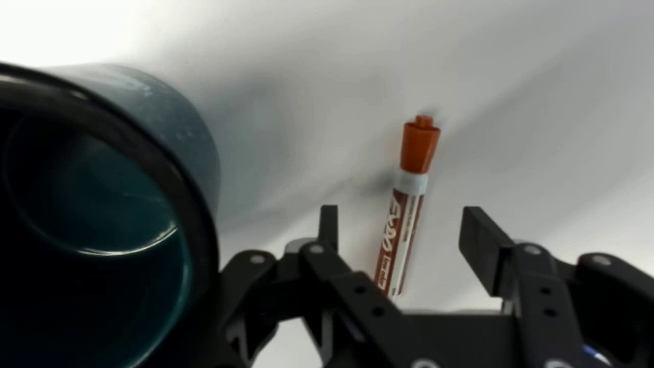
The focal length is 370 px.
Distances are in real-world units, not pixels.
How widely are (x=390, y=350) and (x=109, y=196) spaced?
16.3 cm

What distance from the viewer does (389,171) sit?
0.706 ft

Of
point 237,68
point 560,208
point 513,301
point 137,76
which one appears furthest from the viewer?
point 560,208

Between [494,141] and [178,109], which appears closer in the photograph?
[178,109]

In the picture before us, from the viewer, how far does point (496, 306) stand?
268mm

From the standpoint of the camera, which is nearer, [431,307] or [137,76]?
[137,76]

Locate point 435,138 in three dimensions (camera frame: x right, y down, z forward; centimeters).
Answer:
(5.6, -2.5, 20.0)

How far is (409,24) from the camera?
19.0 cm

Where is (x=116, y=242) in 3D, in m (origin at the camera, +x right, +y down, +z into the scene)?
(-0.107, 0.028, 0.187)

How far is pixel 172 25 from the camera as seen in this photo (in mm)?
168

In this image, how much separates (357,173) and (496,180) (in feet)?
0.30

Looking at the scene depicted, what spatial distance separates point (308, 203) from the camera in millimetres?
210

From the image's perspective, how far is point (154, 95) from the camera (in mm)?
148

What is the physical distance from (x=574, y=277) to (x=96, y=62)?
0.667 ft

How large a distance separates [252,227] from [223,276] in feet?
0.33

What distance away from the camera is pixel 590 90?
22.7 cm

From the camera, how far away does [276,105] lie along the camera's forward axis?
189 mm

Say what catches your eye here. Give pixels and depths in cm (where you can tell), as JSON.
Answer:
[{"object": "teal cylindrical cup", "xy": [180, 134]}, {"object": "orange-capped stick-shaped marker", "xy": [407, 204], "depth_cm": 21.2}]
